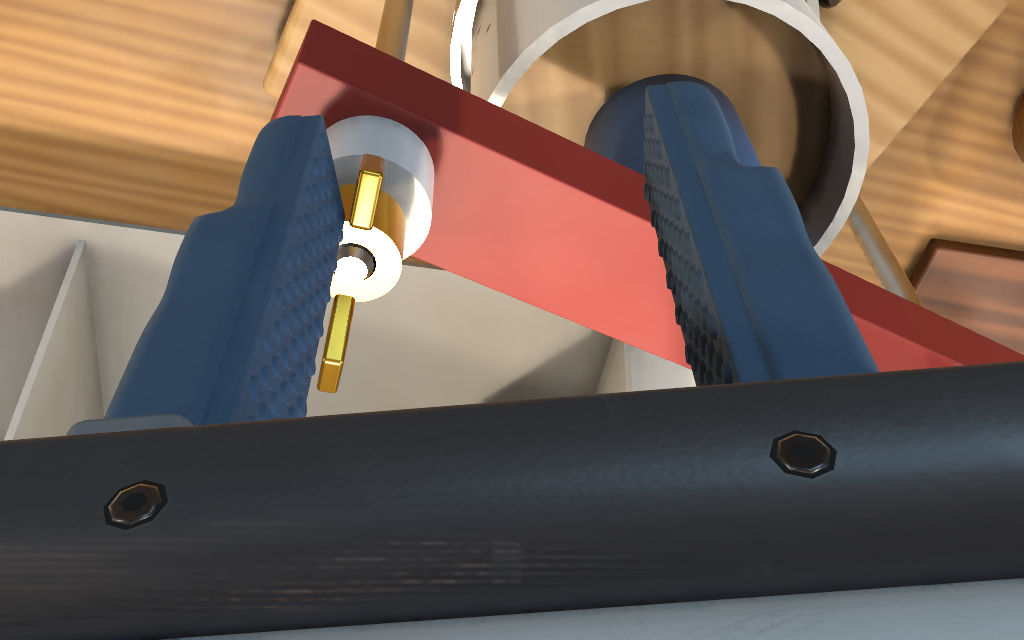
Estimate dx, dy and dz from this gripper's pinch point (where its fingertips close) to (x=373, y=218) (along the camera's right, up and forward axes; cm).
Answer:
(-1.9, -1.1, -0.2)

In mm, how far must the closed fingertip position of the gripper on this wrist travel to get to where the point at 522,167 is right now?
41

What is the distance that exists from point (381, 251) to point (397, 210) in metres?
0.011

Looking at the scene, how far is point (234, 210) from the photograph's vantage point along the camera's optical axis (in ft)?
0.433

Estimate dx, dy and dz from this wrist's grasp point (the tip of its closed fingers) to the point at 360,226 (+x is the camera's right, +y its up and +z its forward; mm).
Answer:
(-21, -12, -2)

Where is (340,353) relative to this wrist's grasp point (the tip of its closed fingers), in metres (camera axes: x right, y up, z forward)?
(-0.028, -0.034, 0.017)

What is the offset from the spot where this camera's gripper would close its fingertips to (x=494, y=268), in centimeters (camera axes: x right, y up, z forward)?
(0.0, -1.6, 5.6)

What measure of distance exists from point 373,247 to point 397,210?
11mm

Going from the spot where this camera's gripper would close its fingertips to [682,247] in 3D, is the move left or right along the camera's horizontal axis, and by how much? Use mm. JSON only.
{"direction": "right", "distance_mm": 26}

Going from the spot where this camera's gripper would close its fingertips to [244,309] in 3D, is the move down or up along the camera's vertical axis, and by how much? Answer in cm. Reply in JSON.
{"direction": "down", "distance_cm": 2.7}

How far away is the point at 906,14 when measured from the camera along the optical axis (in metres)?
0.351

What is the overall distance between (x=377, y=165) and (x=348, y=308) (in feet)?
0.105

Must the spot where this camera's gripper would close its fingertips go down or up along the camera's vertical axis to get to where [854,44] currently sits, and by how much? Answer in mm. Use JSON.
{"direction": "up", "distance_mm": 74}

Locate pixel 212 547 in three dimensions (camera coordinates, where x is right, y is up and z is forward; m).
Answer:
(-0.022, -0.016, 0.070)

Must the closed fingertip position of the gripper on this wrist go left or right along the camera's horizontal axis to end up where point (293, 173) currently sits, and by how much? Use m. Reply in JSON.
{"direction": "left", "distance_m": 0.028}

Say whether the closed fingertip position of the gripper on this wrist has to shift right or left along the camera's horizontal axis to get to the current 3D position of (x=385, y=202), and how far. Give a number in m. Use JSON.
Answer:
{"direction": "left", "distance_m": 0.020}

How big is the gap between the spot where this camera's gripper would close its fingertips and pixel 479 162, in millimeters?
40

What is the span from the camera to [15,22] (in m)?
0.375

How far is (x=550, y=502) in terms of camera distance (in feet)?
0.230

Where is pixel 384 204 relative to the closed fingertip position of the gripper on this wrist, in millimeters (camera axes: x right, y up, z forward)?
(-20, -6, 18)
